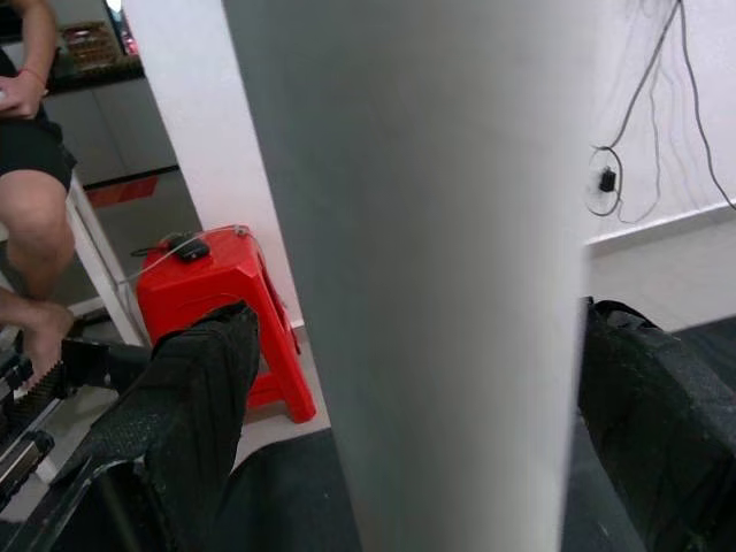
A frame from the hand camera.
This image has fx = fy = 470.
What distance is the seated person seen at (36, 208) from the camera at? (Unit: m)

0.886 meters

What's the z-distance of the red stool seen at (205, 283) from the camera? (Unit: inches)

38.7 inches

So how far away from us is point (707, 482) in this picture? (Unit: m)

0.064 meters

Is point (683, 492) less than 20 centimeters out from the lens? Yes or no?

Yes

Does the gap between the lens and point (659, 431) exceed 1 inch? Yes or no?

Yes

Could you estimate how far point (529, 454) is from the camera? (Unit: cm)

7.0 centimeters

